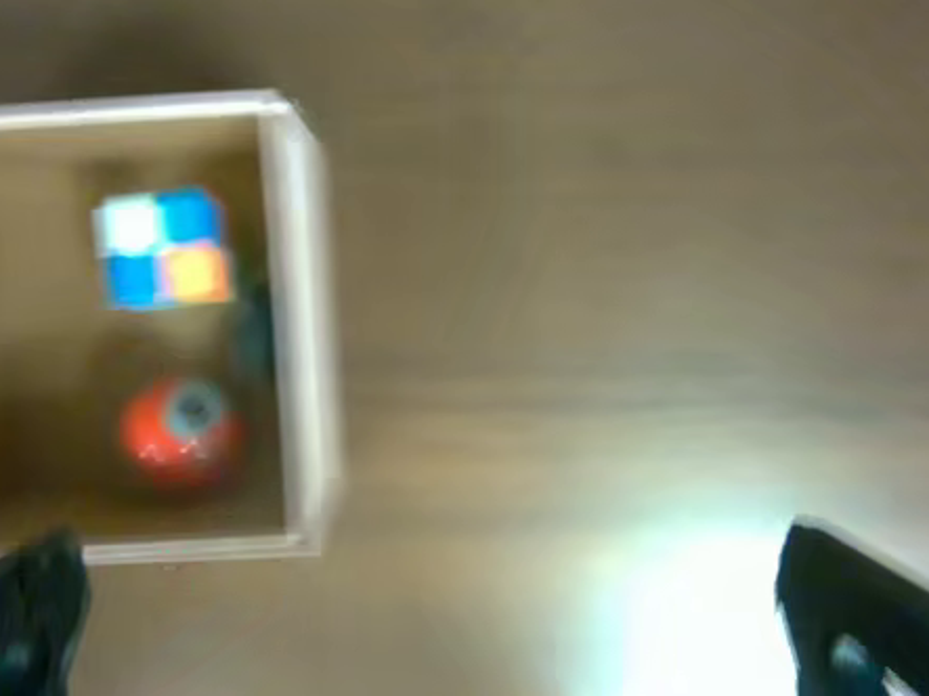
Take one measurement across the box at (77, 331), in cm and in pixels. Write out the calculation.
Real size ≈ 19.1 cm
Edge pixels: (64, 104), (92, 560)
Size in the image = √((92 − 64)² + (560 − 104)²) = 457 px
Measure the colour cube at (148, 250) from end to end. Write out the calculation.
Real size ≈ 6.0 cm
Edge pixels: (100, 256), (225, 241)
Size in the image = √((225 − 100)² + (256 − 241)²) = 126 px
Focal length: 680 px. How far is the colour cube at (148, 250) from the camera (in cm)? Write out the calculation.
Distance from the camera = focal length × real size ÷ size in the image = 680 × 6.0 ÷ 126 = 32.4 cm
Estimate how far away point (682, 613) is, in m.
0.394
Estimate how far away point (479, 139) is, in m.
0.380
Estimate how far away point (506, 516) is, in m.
0.390
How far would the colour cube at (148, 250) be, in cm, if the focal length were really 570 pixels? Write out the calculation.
Distance from the camera = focal length × real size ÷ size in the image = 570 × 6.0 ÷ 126 = 27.1 cm
